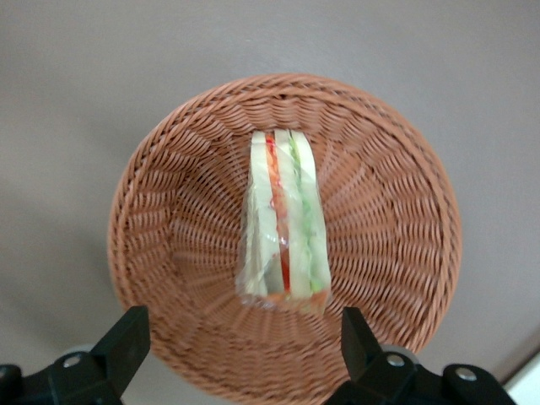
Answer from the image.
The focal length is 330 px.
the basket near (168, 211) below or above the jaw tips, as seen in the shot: Above.
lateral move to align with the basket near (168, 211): 8.6 cm to the left.
